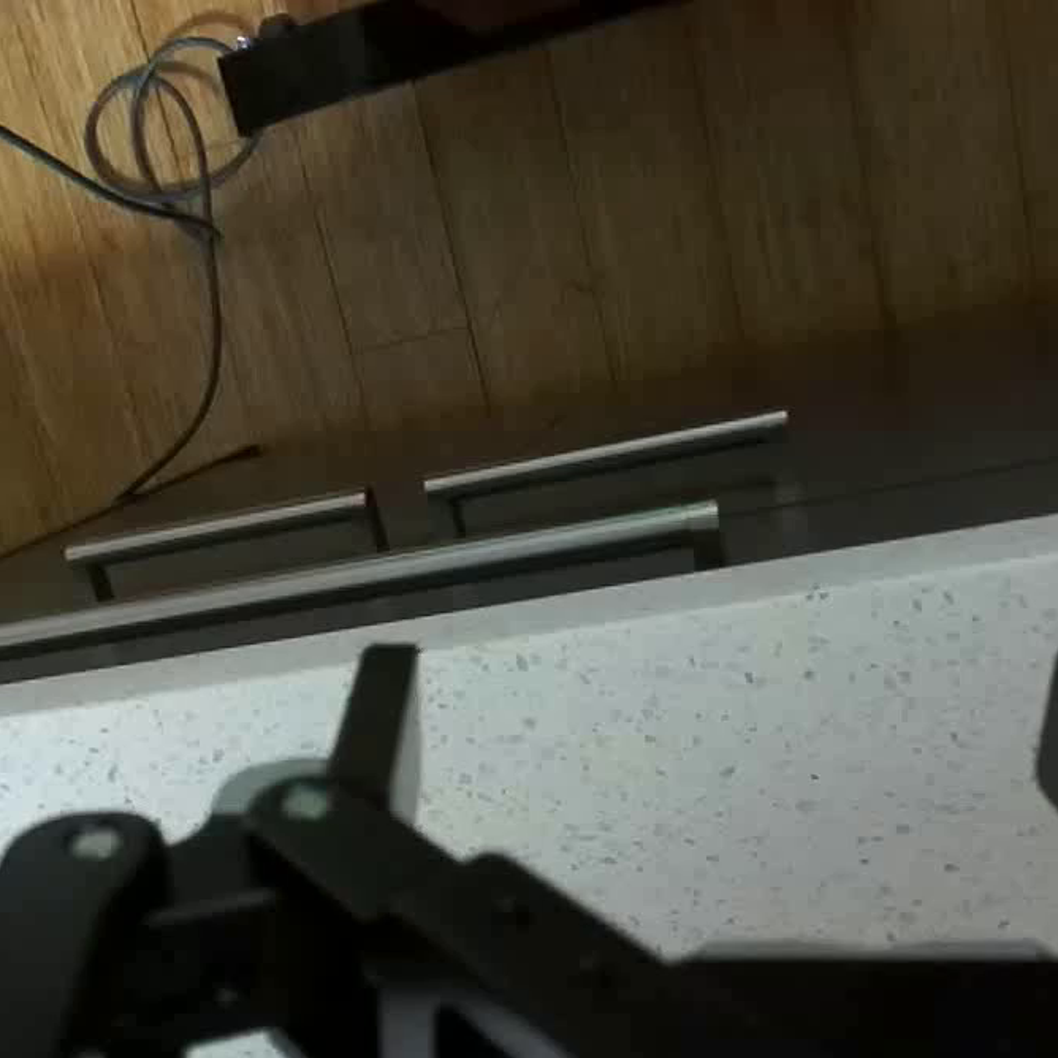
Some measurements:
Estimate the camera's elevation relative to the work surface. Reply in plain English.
It's 296 mm up.

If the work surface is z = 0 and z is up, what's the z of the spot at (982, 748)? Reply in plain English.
It's 0 mm up.

